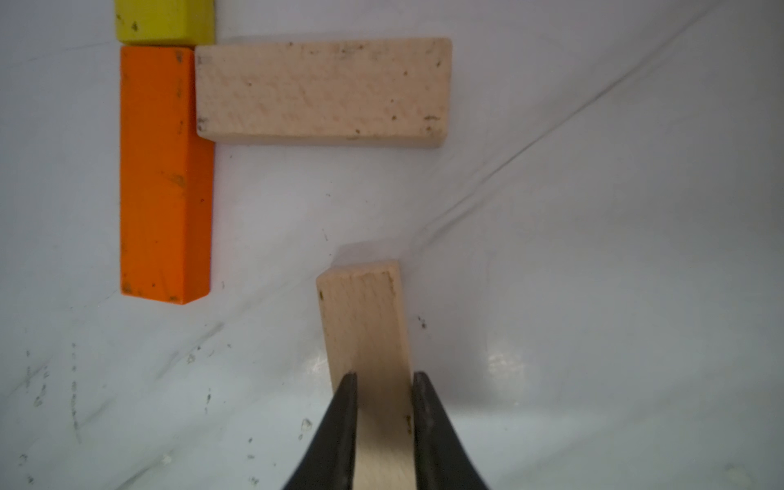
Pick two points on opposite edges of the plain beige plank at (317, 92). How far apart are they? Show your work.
Real size ≈ 8.8 cm
Edge pixels: (196, 92), (449, 92)
Apparent size = 449 − 196 = 253 px
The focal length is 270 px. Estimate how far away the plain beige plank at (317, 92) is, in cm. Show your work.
Depth = focal length × real size / apparent size = 270 × 8.8 / 253 = 9.4 cm
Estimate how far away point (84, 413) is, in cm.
13.2
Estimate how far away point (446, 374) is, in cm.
10.9
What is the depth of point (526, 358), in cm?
10.4
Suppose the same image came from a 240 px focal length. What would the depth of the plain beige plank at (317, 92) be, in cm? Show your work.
Depth = focal length × real size / apparent size = 240 × 8.8 / 253 = 8.3 cm
